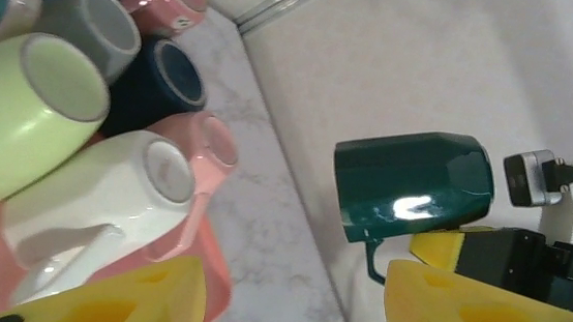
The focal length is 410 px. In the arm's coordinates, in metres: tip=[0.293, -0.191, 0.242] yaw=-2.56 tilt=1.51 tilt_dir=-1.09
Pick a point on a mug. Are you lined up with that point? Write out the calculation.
Mug: at (413, 185)
Where the gripper would land if lowered straight down: below the picture
Gap right in the picture: about 0.138 m
Gap up in the picture: about 0.164 m
Picture right, in the arm's axes = (cos(yaw), sin(yaw)) = (cos(-2.56), sin(-2.56)) = (-0.836, -0.549)
Picture up, in the arm's axes = (-sin(yaw), cos(yaw)) = (0.549, -0.836)
Move = gap right * picture right + gap up * picture up = 0.138 * (-0.836, -0.549) + 0.164 * (0.549, -0.836) = (-0.025, -0.213) m
Target = tip + move = (0.293, -0.191) + (-0.025, -0.213) = (0.268, -0.404) m
Distance to move = sqrt((-0.025)^2 + (-0.213)^2) = 0.214 m
Lined up (within 0.02 m)? 0.214 >= 0.02, so no
